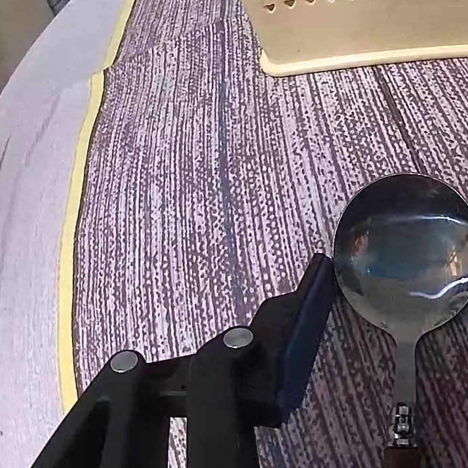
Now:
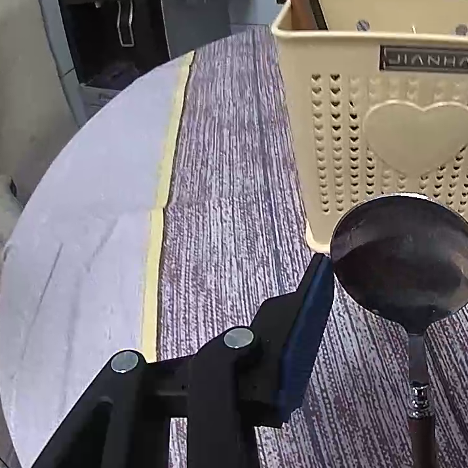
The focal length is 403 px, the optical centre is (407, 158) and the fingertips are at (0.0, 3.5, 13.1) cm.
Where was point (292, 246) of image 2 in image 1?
[242, 75]
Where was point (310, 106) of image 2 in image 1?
out of view
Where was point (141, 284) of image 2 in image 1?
[71, 162]
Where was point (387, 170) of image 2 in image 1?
out of view
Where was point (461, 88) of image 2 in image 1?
out of view
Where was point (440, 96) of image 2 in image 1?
out of view
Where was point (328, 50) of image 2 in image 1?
out of view
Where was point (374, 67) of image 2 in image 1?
out of view
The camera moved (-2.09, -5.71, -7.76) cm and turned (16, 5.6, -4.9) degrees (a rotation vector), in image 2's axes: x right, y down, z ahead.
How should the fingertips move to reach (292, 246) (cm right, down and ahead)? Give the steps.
Same point in image 1: (242, 75)
Lens distortion: large, but it mostly cancels out here
With the camera's turn undone = (242, 75) rotated by (-16, -5.6, 4.9) degrees = (201, 172)
Disparity in x = 201 - 292 = -91 px
Pixels from centre = 201 - 407 = -206 px
Depth = (focal length · move right - pixels from centre · move ahead) / disparity = (403 · (-2.09) - (-206) · (-7.76)) / (-91) = (-842.27 - 1598.56) / (-91) = -2440.83 / (-91) = 26.8 cm
Right of the camera ≈ -8.1 cm
Down from the camera ≈ 6.1 cm
From the fingertips = (right, down, depth) - fingertips = (-8.1, 6.1, 26.8) - (0.0, 3.5, 13.1) = (-8.1, 2.6, 13.7) cm
If I closed now, would that point be between the fingertips? no
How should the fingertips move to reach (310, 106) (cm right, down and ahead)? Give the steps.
Same point in image 1: out of view, so can't triangulate
Estimated depth ≈ 18.8 cm
Right of the camera ≈ -4.7 cm
Down from the camera ≈ -2.5 cm
From the fingertips = (right, down, depth) - fingertips = (-4.7, -2.5, 18.8) - (0.0, 3.5, 13.1) = (-4.7, -6.0, 5.7) cm
If I closed now, would that point be between the fingertips? no
